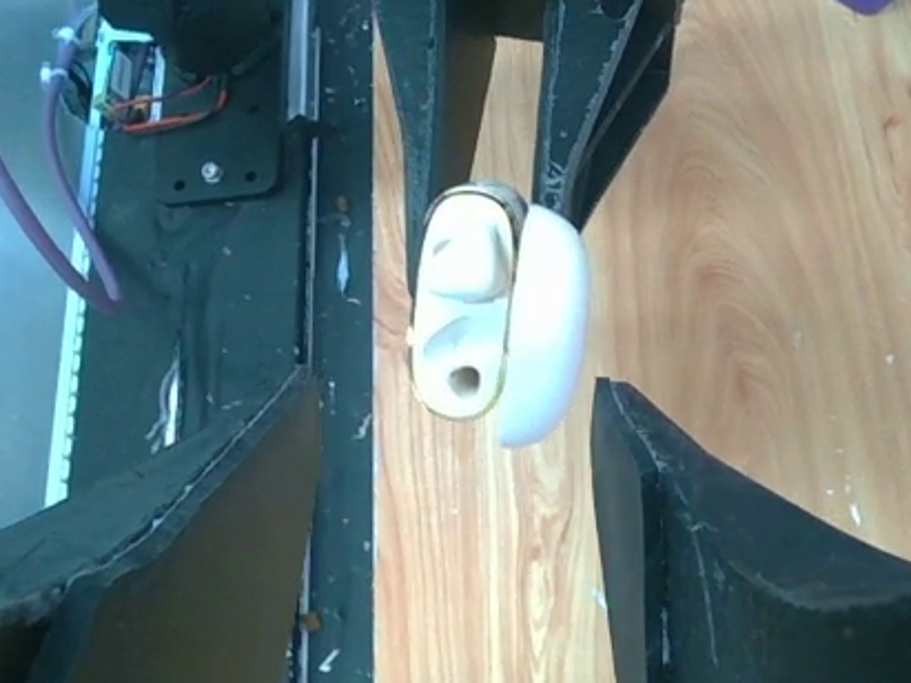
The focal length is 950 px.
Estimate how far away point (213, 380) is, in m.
0.473
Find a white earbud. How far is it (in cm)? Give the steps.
Pixel: (502, 284)
Opposite edges: (487, 413), (516, 193)
Apparent size = sqrt((516 - 487)^2 + (413 - 193)^2) = 222 px
Real size: about 4.9 cm
Depth = focal length * real size / apparent size = 950 * 4.9 / 222 = 21.0 cm
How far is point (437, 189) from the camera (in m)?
0.222
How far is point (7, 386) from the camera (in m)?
0.491
